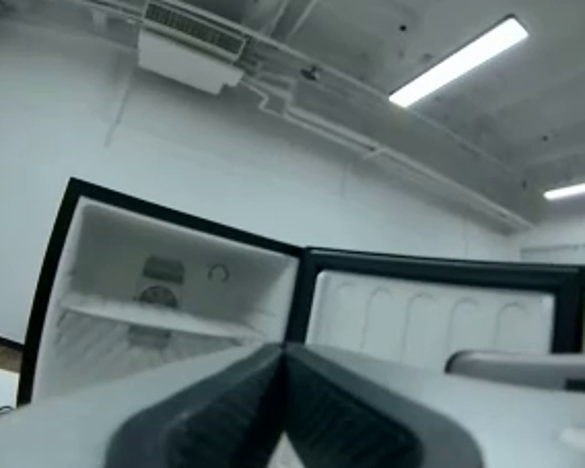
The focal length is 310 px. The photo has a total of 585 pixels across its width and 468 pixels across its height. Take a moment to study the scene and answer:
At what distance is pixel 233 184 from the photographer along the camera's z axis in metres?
3.121

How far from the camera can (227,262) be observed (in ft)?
2.374

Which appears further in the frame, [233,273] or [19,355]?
[19,355]

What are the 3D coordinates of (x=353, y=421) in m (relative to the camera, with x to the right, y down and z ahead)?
(0.017, 0.051, 0.080)

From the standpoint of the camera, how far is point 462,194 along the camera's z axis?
4167mm

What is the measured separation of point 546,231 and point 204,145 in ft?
18.407

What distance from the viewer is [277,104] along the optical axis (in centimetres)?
300.5

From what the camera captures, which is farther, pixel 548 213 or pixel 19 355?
pixel 548 213

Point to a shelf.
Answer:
(151, 314)

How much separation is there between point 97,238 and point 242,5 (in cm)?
282.1

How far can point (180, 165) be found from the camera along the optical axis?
2.896 metres

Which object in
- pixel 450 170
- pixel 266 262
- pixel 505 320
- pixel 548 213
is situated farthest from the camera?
pixel 548 213

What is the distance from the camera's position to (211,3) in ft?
7.878

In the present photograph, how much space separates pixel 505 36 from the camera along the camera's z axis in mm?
1624

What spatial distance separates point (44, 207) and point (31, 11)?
85.50 inches

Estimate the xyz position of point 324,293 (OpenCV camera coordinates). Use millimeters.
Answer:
(53, 99, 516)

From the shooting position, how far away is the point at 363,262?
1.588 feet

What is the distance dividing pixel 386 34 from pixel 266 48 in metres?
1.218
